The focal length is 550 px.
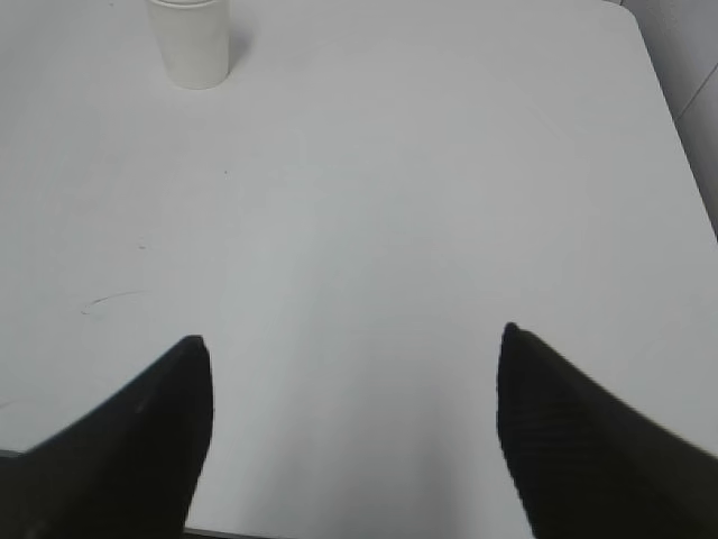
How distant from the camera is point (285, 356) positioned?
339 millimetres

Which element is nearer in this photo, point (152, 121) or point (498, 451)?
point (498, 451)

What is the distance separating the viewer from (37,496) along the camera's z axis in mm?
66

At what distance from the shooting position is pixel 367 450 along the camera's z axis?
311 millimetres

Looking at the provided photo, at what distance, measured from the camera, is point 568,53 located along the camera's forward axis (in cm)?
57.6

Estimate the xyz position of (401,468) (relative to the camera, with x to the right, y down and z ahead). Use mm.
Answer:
(22, 122, 307)

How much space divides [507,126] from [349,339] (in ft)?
0.85

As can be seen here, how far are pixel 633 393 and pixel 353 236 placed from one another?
210 millimetres

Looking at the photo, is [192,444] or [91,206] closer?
[192,444]

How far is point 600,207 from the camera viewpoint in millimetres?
446

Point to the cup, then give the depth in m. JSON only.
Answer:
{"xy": [192, 42], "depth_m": 0.437}

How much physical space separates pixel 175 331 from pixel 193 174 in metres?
0.13

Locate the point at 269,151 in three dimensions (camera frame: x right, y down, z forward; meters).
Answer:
(-0.074, -0.079, 0.444)

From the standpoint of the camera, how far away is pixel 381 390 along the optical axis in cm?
33.3

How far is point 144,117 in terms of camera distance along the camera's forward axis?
0.45 m

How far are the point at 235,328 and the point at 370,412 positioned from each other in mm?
99

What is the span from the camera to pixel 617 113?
52.2 centimetres

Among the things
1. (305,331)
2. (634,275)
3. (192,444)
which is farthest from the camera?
(634,275)
